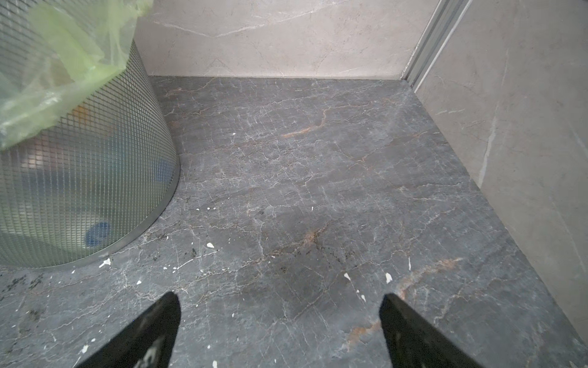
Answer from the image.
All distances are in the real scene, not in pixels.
What is the direct line distance between the point at (99, 64) and the point at (57, 249)?
Answer: 16.8 cm
What is the distance between the camera and the point at (57, 249)?
Answer: 18.7 cm
What is the range offset of the point at (506, 51) behind the point at (258, 219)?
Answer: 5.6 cm
Of the point at (251, 295) and the point at (343, 141), which lies nearer to the camera?
Answer: The point at (251, 295)
Estimate the camera's range to the point at (448, 83).
Answer: 41.5 cm
How far does the point at (448, 83) sit from the point at (506, 51)?
Answer: 9.6 cm
